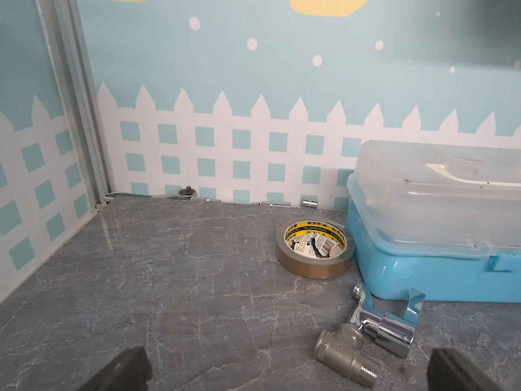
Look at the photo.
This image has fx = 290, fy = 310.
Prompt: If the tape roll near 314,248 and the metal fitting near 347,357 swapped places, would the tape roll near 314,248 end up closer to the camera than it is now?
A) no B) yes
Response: B) yes

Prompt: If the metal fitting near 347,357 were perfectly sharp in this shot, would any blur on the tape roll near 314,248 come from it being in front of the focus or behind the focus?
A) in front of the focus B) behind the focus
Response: B) behind the focus

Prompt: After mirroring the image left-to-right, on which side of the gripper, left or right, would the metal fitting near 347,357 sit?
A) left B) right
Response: A) left

